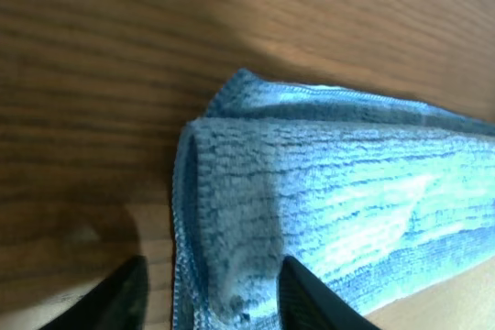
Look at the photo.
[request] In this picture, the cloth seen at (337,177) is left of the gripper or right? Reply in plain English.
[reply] With the gripper as reference, the cloth seen at (337,177) sits to the right.
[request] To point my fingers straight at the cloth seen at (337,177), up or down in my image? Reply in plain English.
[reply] In the wrist camera frame, the gripper points at the cloth seen at (337,177) by going up.
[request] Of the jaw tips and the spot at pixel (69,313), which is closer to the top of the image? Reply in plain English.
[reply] The jaw tips are nearer the top of the image than the spot at pixel (69,313).
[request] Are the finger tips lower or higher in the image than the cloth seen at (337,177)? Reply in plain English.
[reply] In the image, the finger tips appear lower than the cloth seen at (337,177).
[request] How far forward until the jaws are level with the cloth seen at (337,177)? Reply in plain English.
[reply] Moving straight along its axis, the tool tip reaches the level of the cloth seen at (337,177) after 30mm.
